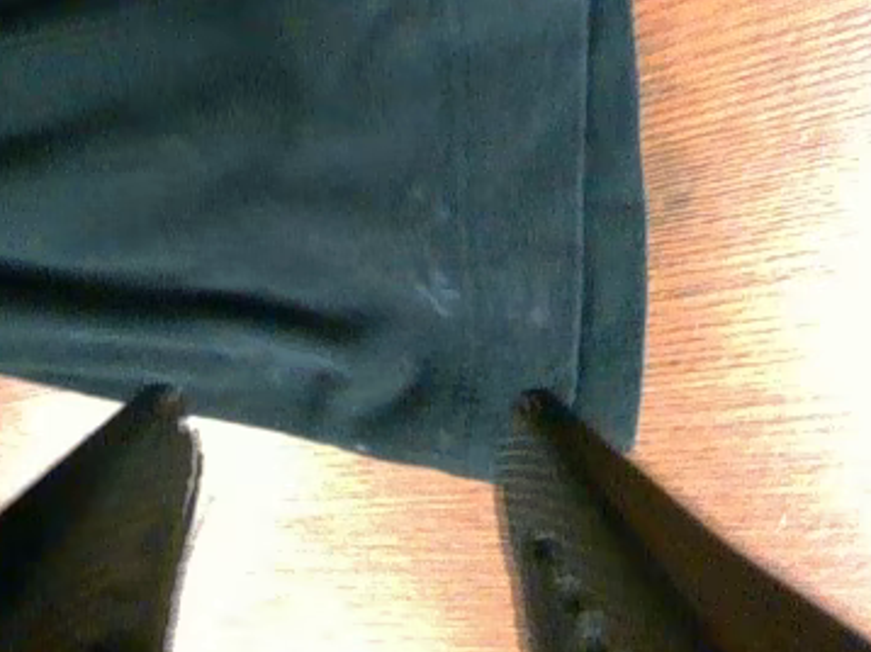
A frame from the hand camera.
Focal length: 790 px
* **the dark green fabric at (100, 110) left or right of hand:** Left
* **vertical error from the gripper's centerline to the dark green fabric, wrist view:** Up 1 inch
